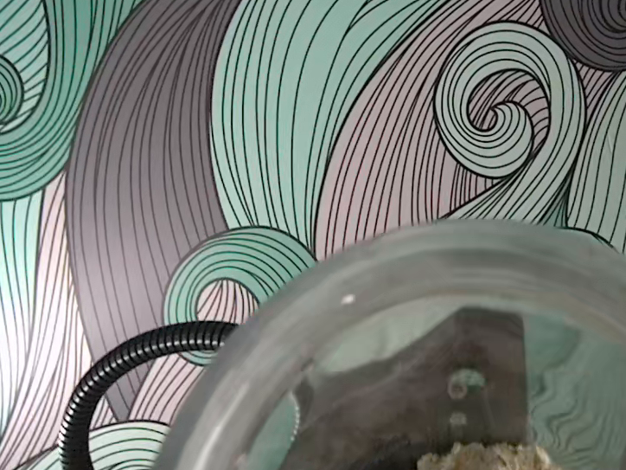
Kindly provide the distance between point (246,51) and point (549,218). In centimetres, please. 38.1 cm
dist point (173,231) to point (608,40) in centimetres? 52.7 cm
depth of point (246,51) relative to point (501,236), how much more
In centimetres, please. 55.3 cm
Please report the distance between the lens and point (549,218). In centimetres, please. 63.7 cm
what depth is point (608,40) at
In centimetres, please. 59.6 cm
Tell me the distance from the camera to point (173,231). In centimetres, please. 69.0 cm
